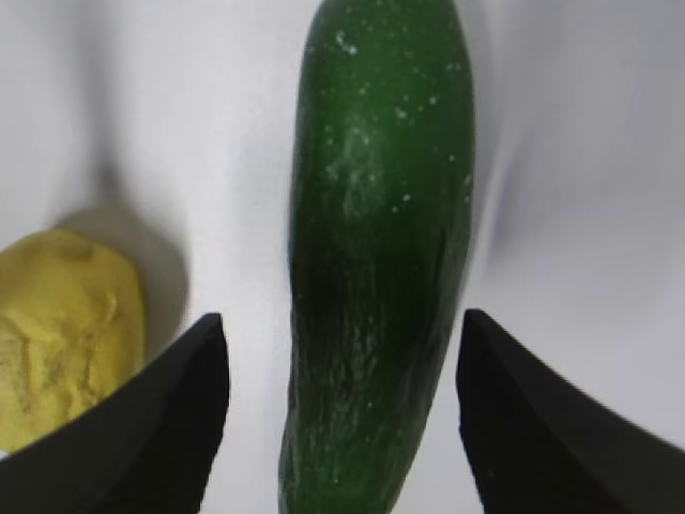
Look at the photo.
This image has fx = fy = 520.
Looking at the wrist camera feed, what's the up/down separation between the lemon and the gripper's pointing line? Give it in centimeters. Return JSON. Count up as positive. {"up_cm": 0.4}
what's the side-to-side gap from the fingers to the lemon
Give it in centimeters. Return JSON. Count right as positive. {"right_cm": -6.4}
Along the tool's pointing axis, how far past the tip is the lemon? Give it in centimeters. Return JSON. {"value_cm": 1.0}
